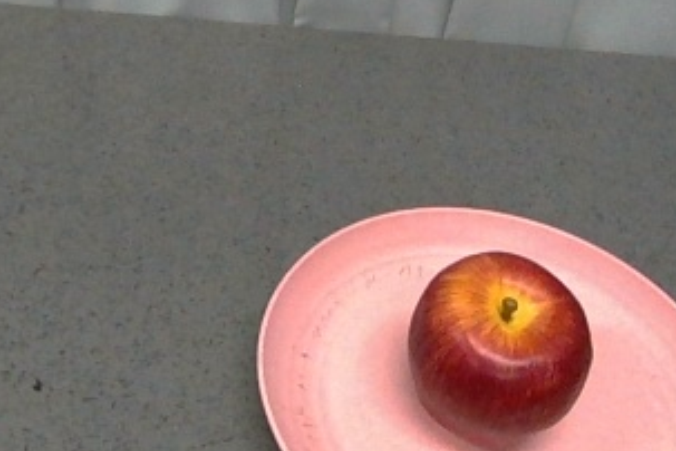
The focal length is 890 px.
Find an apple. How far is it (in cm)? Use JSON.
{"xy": [498, 333], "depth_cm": 37.8}
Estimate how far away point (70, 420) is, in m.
0.415
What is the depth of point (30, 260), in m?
0.503
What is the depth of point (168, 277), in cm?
49.7
